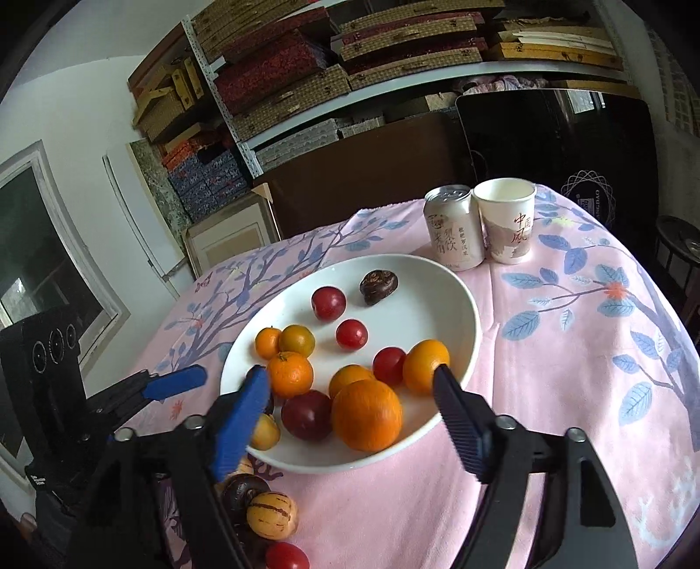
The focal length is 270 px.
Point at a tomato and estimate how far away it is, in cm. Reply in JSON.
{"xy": [351, 335], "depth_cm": 24.5}
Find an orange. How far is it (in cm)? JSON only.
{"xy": [368, 413], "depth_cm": 14.7}
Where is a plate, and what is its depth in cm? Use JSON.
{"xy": [431, 303], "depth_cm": 26.0}
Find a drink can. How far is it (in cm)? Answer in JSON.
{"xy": [450, 210], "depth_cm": 25.6}
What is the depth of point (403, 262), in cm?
30.3
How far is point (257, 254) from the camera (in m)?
0.587
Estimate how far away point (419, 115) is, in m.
0.809
